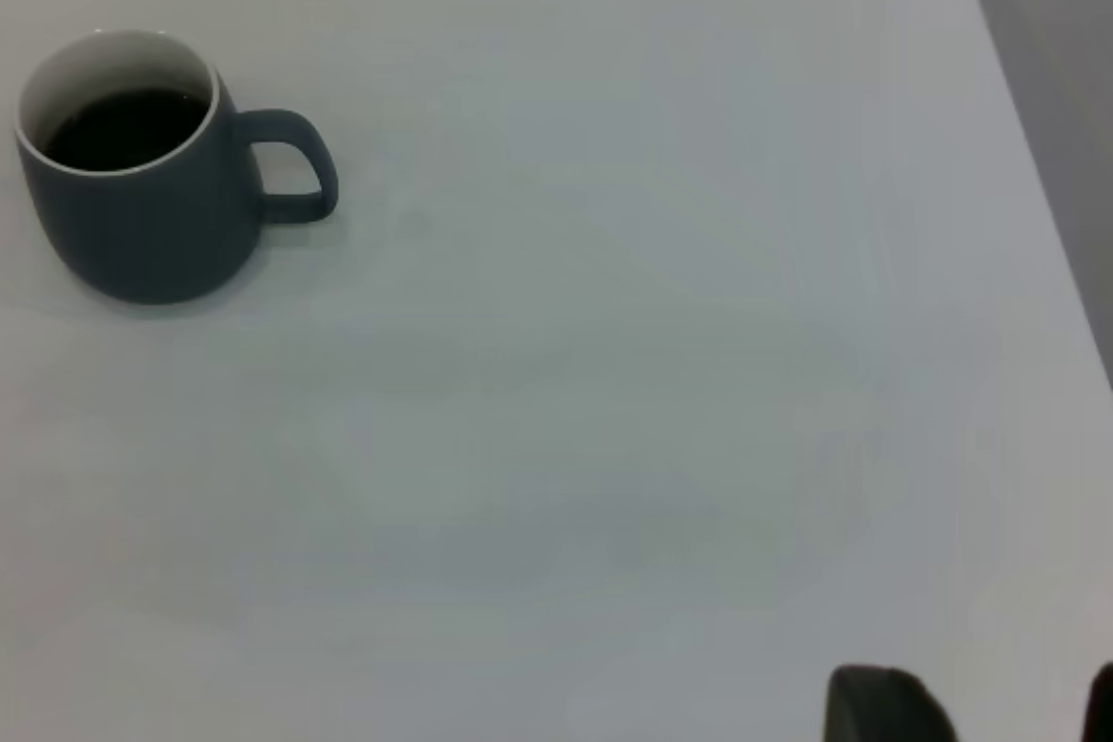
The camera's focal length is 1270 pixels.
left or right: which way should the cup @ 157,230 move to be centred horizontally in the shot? Right.
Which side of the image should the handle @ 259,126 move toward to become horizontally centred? Right.
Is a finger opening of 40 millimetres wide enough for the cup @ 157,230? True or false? False.
